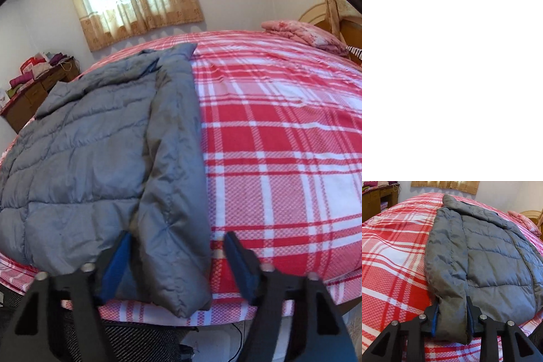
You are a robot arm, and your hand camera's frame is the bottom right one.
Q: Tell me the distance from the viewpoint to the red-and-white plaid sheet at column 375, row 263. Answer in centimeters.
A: 9.5
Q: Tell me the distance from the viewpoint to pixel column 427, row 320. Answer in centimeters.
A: 7.0
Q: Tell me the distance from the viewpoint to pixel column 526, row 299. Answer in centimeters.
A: 13.2
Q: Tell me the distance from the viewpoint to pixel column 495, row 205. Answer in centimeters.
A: 175.4
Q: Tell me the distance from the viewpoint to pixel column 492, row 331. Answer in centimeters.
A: 5.4
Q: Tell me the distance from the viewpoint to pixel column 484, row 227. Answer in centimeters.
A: 23.7
